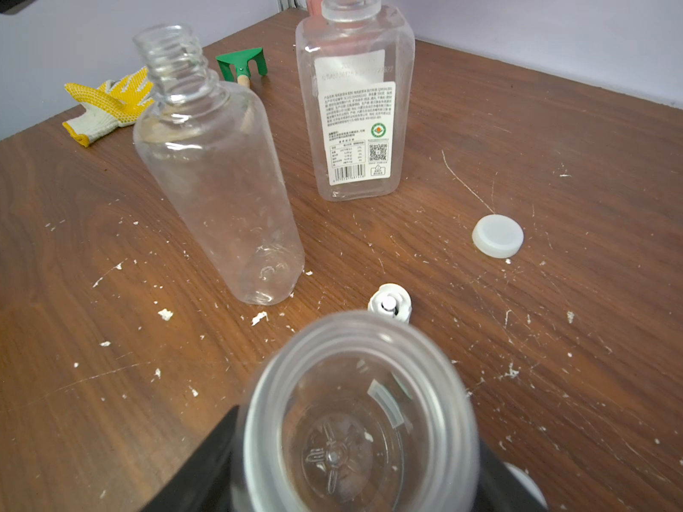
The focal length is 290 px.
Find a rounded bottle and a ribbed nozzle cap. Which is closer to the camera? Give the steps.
Rounded bottle: at (216, 186), depth ≈ 16.0 cm
Ribbed nozzle cap: at (389, 304), depth ≈ 21.9 cm
Comparison: 16.0 < 21.9
Closer to the camera: rounded bottle
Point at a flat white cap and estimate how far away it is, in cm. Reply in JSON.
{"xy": [498, 235], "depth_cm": 26.6}
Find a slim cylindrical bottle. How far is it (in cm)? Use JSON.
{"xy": [359, 412], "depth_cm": 7.9}
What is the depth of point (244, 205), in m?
0.172
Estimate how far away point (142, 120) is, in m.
0.149
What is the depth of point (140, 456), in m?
0.193
